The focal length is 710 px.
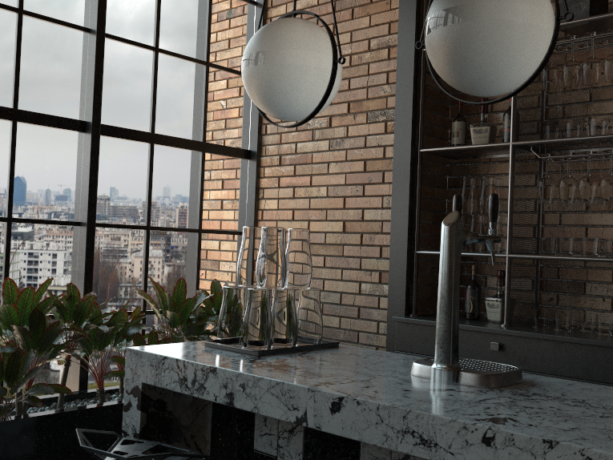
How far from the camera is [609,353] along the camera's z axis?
310 cm

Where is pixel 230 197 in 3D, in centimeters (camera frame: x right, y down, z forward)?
(-51, -22, 474)

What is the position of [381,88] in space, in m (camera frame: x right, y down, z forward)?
(0.44, -0.82, 4.13)

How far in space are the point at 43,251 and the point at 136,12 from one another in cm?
150

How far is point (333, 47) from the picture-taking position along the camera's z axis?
226 cm

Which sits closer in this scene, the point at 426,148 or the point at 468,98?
the point at 426,148

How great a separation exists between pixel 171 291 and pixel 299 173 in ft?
3.58

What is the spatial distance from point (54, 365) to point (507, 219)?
2515 millimetres

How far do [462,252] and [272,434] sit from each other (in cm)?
192

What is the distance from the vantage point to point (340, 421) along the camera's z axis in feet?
5.64

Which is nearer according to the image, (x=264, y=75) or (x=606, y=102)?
(x=264, y=75)

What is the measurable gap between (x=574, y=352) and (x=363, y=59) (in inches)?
81.9

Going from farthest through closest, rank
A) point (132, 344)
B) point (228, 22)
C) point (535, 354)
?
point (228, 22), point (132, 344), point (535, 354)

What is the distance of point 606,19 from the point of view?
139 inches

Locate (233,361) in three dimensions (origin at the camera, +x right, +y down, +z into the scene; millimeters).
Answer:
(-221, 398, 2164)

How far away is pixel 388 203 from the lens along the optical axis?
13.3 feet

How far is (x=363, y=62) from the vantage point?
4.24 metres

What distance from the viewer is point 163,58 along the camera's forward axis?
433cm

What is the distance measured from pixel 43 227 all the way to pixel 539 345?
2.59m

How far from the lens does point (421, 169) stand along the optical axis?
13.0 ft

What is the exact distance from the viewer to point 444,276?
194 centimetres

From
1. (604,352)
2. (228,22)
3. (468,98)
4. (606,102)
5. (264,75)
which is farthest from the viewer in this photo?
(228,22)

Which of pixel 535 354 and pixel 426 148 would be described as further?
pixel 426 148
